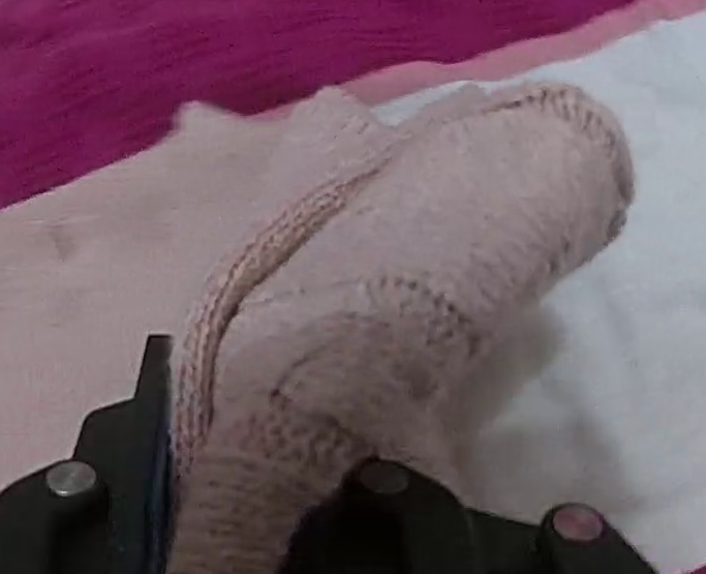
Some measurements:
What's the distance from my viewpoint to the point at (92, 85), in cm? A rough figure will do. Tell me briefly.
About 26 centimetres.
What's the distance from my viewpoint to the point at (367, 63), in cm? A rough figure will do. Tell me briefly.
About 24 centimetres.
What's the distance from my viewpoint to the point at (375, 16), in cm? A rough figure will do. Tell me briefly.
About 25 centimetres.
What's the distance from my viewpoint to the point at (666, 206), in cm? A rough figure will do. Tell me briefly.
About 20 centimetres.
